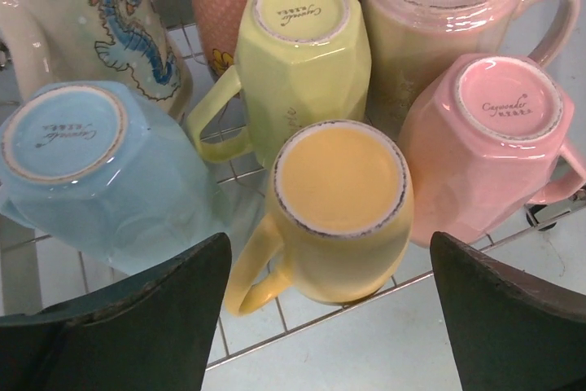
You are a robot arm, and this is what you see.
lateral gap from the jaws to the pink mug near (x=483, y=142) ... right: 0.065 m
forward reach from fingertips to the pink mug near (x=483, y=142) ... 0.028 m
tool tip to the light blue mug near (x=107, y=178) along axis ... 0.009 m
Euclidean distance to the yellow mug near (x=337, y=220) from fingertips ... 0.016 m
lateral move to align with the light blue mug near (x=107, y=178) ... left: 0.085 m
